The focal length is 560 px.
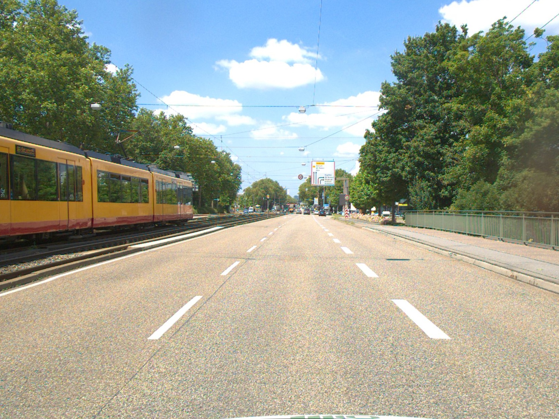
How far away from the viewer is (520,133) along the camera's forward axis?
34.1 m

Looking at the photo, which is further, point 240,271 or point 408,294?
point 240,271

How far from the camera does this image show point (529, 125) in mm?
32625

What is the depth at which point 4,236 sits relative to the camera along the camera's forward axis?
666 inches

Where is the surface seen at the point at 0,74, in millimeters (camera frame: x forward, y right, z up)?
(40370, -19506, 9033)

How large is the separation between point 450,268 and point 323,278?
390 centimetres

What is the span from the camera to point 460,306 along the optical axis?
8778 millimetres

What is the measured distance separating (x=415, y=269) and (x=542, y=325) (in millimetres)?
6406

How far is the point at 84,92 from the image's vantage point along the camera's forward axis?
143ft

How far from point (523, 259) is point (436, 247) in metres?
5.49

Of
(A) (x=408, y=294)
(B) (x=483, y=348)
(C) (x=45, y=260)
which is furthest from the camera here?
(C) (x=45, y=260)

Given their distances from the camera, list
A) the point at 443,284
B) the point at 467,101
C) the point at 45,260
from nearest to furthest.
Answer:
the point at 443,284
the point at 45,260
the point at 467,101

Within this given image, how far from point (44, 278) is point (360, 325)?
691cm

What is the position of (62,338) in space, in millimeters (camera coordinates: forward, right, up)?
(6588, -2484, -1406)

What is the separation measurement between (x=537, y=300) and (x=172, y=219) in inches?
1225

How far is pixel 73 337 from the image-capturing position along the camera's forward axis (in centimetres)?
668

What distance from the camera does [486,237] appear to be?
2558 cm

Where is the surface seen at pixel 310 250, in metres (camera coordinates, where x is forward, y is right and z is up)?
(19.35, 1.06, -1.36)

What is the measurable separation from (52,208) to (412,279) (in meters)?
13.6

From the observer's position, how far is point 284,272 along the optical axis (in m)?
13.3

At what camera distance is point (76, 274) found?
12139mm

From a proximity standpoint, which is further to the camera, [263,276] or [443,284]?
[263,276]

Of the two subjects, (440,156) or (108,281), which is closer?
(108,281)
